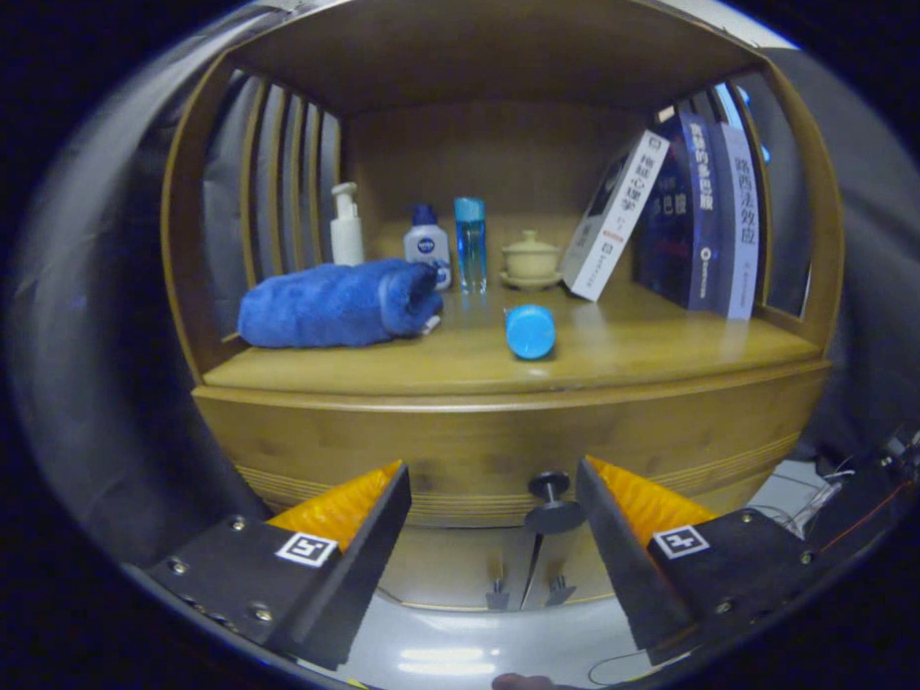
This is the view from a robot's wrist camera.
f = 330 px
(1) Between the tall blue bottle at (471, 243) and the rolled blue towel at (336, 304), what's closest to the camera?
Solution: The rolled blue towel is closer to the camera.
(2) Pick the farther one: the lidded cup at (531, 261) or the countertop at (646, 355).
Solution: The lidded cup, by depth.
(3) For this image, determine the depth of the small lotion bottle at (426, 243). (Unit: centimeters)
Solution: Close to 40.8cm.
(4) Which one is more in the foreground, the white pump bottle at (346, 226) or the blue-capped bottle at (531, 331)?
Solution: I'd say the blue-capped bottle.
